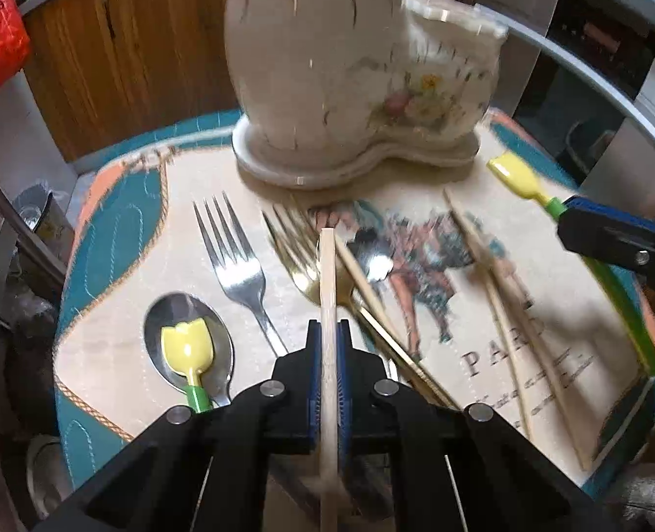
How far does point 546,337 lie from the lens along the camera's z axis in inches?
5.56

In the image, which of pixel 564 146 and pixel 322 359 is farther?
pixel 564 146

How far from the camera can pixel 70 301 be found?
0.422 ft

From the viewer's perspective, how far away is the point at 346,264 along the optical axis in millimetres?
155

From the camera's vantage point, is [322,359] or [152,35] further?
[152,35]

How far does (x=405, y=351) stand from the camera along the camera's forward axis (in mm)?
137

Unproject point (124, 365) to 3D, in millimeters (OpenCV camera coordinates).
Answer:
(-100, 50, 118)

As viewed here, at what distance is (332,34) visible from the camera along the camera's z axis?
9.4cm

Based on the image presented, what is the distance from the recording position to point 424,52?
0.396ft

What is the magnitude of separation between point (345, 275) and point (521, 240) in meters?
0.130

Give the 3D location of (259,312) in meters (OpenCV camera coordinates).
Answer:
(-0.033, 0.023, 0.142)

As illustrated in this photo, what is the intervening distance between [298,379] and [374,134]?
14.1cm

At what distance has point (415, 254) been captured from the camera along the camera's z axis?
166 mm

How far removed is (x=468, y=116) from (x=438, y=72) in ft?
0.130

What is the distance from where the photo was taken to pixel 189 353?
12.2cm

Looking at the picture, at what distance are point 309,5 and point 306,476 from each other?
0.190 meters

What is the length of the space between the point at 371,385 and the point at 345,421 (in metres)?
0.015

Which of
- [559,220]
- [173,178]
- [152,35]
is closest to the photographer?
[559,220]

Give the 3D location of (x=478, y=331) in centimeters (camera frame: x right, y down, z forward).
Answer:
(8.0, 3.5, 14.4)

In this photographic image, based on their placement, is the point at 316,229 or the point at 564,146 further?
the point at 564,146

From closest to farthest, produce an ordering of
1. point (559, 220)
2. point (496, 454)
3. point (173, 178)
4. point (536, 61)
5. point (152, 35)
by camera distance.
point (496, 454)
point (559, 220)
point (173, 178)
point (536, 61)
point (152, 35)

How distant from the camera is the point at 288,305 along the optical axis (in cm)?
14.5

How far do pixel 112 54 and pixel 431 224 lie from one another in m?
1.033
